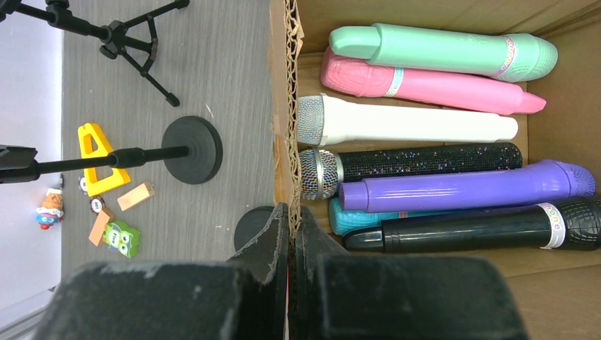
**Question:** So how far is the black microphone at (558, 224) from the pink microphone at (472, 92)?
1. 63 mm
2. 134 mm
3. 284 mm
4. 602 mm
**Answer:** 2

**Question:** With the gripper opened to 60 mm, will the mint green microphone at (512, 58) fit between the fingers?
1. No
2. Yes
**Answer:** 2

